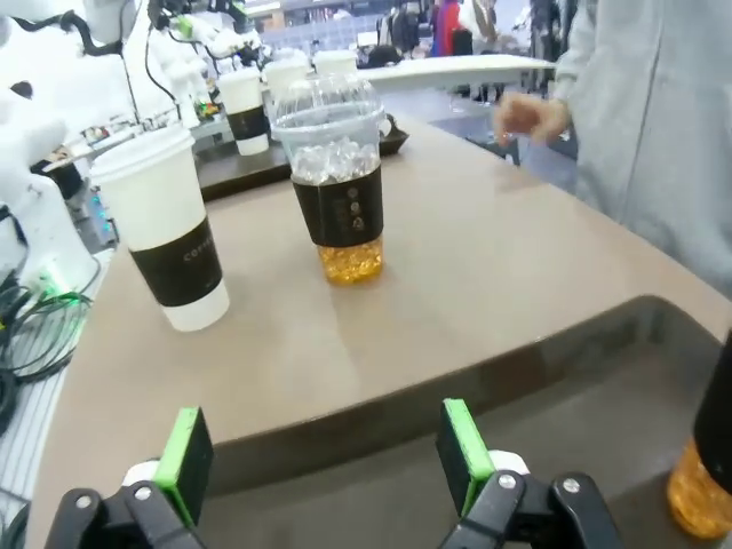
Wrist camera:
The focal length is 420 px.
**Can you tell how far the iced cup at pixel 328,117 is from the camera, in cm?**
Estimated at 28.5 centimetres.

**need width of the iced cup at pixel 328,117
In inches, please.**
Probably around 2.8 inches.

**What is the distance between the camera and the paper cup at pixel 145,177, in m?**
The paper cup at pixel 145,177 sits about 0.257 metres away.

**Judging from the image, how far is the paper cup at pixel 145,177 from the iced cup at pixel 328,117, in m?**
Estimated: 0.139 metres.

